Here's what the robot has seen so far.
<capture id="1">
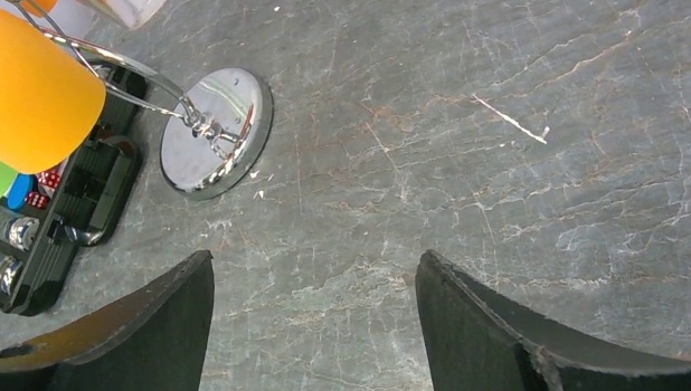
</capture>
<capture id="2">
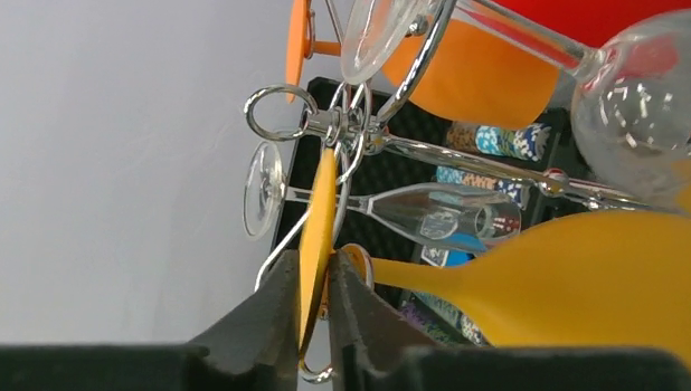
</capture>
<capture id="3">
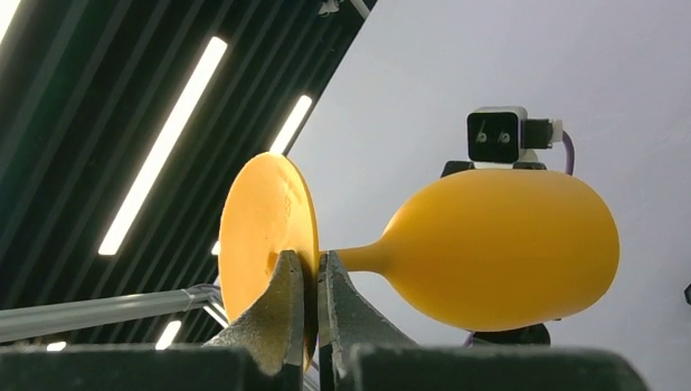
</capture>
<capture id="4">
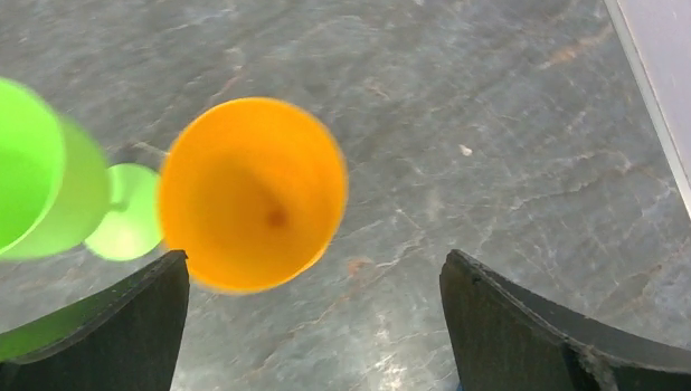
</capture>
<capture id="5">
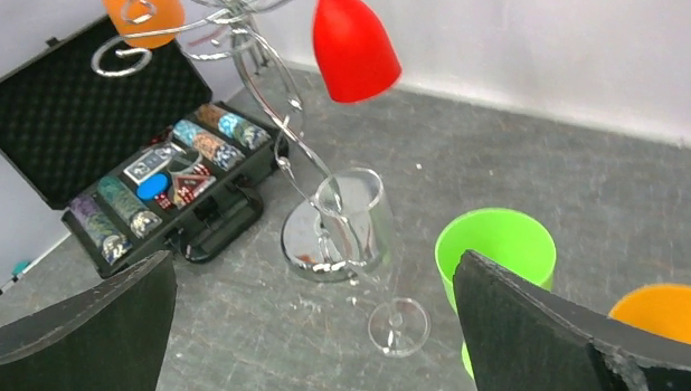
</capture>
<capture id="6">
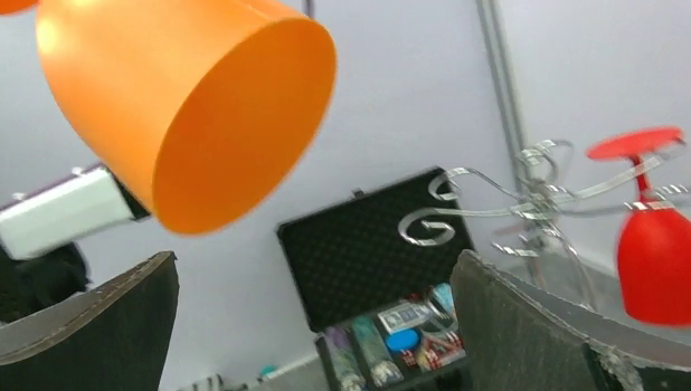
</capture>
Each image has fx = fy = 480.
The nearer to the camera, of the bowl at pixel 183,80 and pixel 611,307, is the bowl at pixel 183,80.
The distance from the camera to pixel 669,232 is 445 millimetres.
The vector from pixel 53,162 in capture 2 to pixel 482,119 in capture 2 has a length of 584 millimetres.
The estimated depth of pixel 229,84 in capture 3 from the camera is 2348 millimetres.
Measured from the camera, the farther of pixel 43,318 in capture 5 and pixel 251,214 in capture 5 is pixel 251,214 in capture 5.
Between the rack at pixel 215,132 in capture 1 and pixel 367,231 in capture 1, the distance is 200 millimetres.
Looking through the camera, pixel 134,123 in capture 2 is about 673 millimetres away.
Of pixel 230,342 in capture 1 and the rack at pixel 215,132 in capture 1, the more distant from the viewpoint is the rack at pixel 215,132 in capture 1.
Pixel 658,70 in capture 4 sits 425 millimetres from the camera.
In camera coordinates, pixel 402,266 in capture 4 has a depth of 369 millimetres.
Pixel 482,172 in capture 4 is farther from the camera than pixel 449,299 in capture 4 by 242 millimetres.
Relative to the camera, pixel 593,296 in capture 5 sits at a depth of 491 millimetres.
